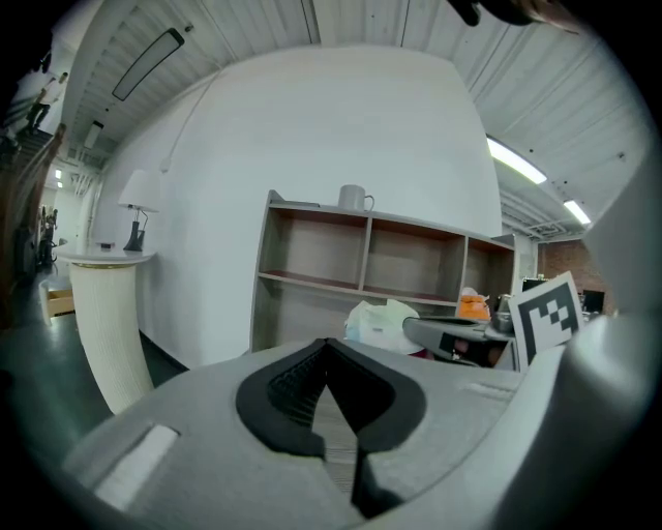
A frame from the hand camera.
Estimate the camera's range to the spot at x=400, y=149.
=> 54 cm
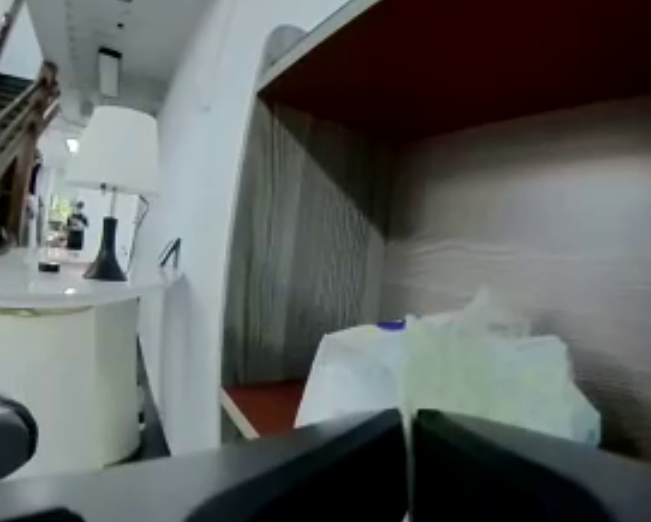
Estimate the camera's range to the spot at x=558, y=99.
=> 17 cm
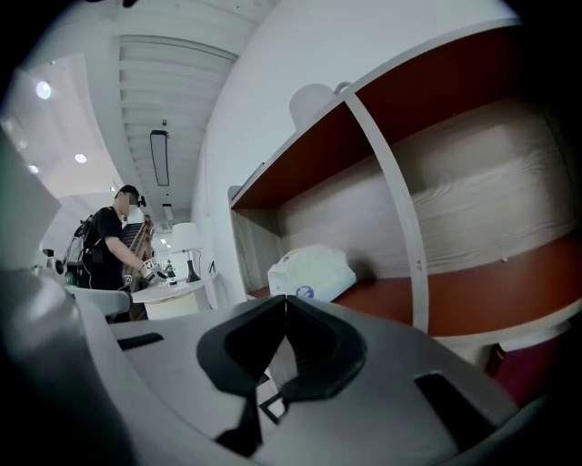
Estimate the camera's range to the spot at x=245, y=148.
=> 54 cm
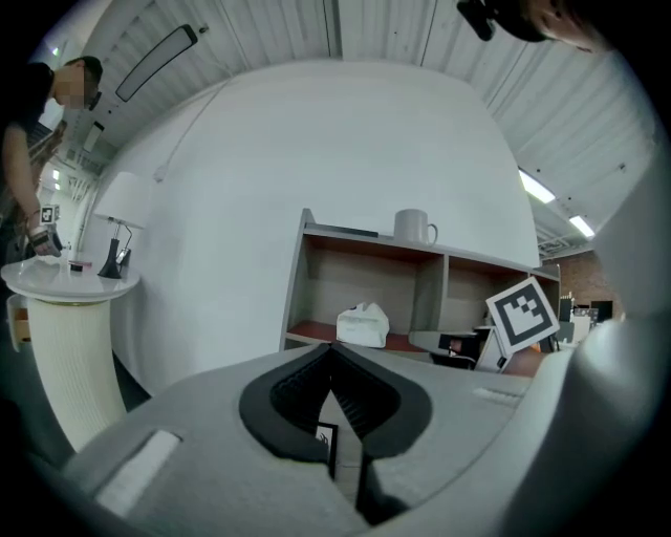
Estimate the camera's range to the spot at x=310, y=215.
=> 35 cm
